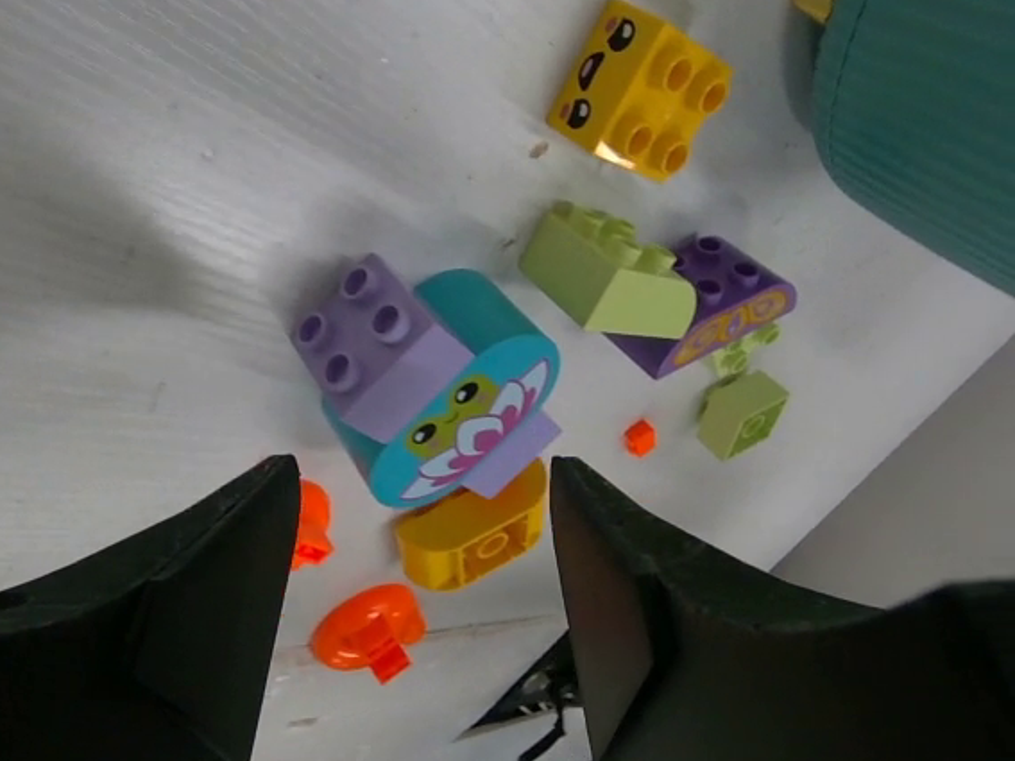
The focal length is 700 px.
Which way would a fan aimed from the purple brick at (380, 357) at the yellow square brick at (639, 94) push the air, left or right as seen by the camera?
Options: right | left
right

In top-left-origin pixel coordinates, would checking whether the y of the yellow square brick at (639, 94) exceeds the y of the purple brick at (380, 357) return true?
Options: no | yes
no

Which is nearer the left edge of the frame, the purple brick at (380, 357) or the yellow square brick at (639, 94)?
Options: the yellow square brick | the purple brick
the purple brick

